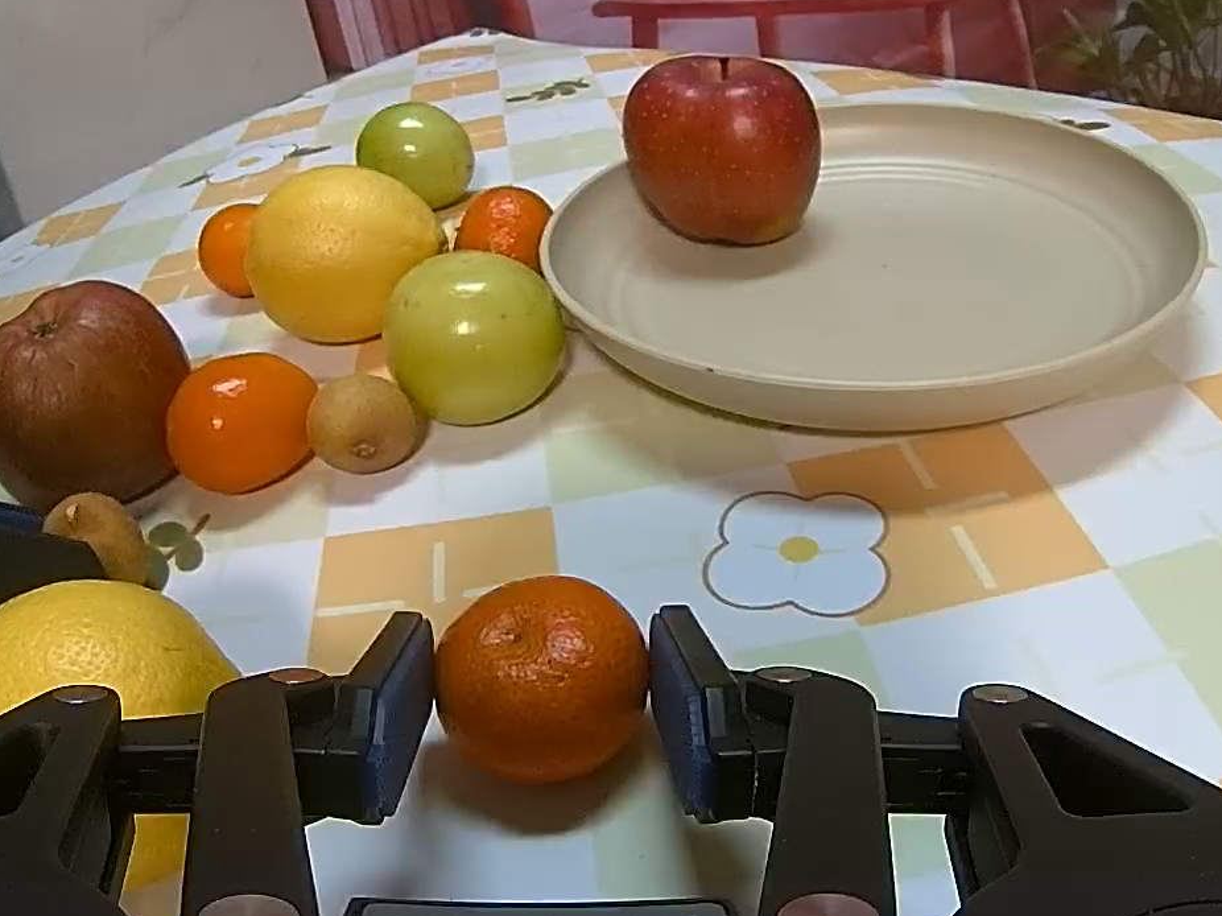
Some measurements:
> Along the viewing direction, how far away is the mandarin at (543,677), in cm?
13.6 cm.
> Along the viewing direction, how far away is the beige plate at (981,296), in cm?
26.2 cm.
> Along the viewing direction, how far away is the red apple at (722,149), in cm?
28.5 cm.
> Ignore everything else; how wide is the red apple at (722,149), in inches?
2.4 in.
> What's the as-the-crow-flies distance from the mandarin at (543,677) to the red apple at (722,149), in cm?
19.5 cm.
